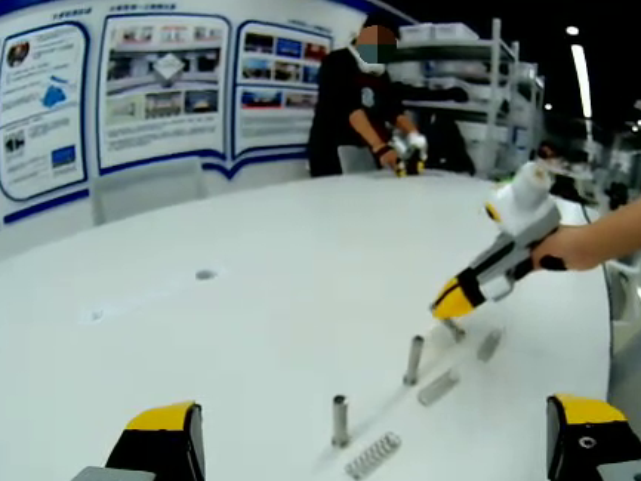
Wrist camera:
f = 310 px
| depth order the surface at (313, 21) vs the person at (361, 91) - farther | the surface at (313, 21) |
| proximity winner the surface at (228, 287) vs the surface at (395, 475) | the surface at (395, 475) |
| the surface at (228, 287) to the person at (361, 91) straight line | 1249 mm |
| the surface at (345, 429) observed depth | 219 mm |
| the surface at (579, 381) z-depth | 246 mm |
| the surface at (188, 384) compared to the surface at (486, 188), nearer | the surface at (188, 384) |
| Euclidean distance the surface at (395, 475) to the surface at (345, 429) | 58 mm |
